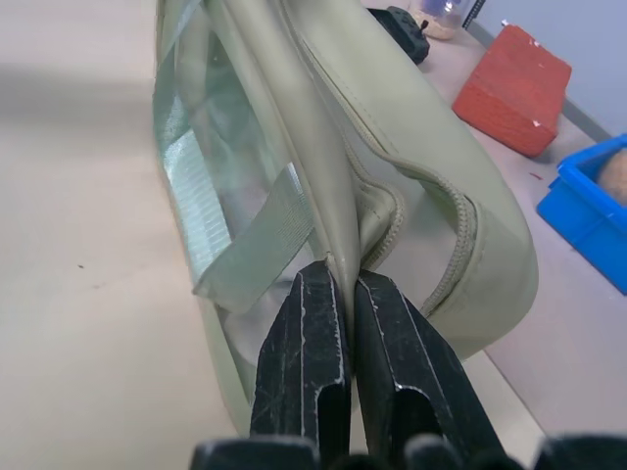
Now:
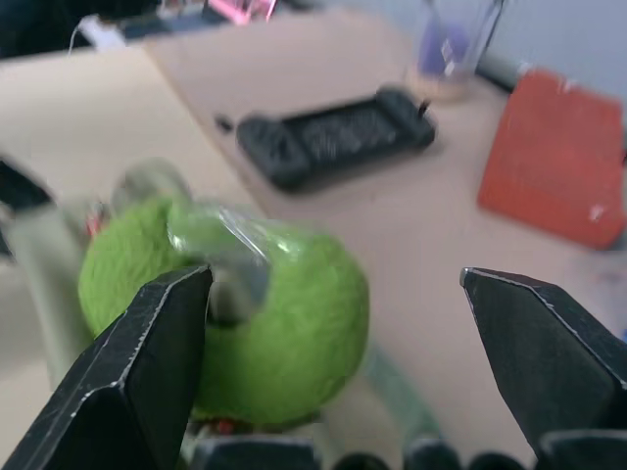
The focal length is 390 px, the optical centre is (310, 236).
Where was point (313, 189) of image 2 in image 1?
hidden
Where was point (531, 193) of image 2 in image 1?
[495, 102]
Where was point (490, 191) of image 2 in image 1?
[464, 98]
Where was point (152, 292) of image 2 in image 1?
on the gripper
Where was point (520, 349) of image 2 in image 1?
on the gripper
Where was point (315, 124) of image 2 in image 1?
hidden
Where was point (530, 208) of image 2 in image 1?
[492, 115]
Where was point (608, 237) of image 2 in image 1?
[543, 146]
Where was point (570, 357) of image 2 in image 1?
on the gripper
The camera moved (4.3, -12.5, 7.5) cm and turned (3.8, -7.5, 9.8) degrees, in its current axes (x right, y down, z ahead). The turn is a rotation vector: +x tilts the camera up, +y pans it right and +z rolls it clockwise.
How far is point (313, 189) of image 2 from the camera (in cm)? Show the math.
Match in image 1: hidden, so can't triangulate
Depth by eye ≈ 37.7 cm
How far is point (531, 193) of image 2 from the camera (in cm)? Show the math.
Match in image 1: (495, 102)
Lens distortion: small
Corrected for the turn = (495, 102) rotated by (-3.8, 7.5, -9.8) degrees = (531, 87)
Disparity in y = 87 - 193 = -106 px
Pixels from centre = 87 - 236 = -149 px
Depth = (focal length × move down - pixels from centre × move ahead) / disparity = (390 × (-12.5) - (-149) × 7.5) / (-106) = (-4875 - (-1117.5)) / (-106) = -3757.5 / (-106) = 35.4 cm
